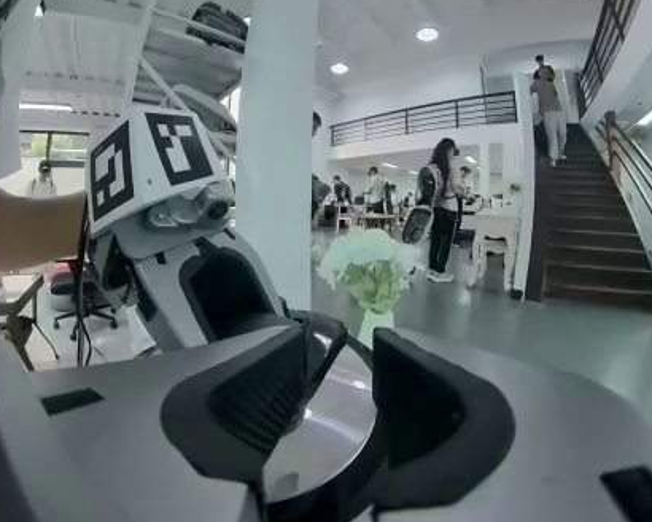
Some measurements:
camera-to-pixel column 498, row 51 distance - 392 cm.
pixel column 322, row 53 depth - 552 cm.
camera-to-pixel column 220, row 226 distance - 19 cm.
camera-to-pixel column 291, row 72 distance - 80 cm.
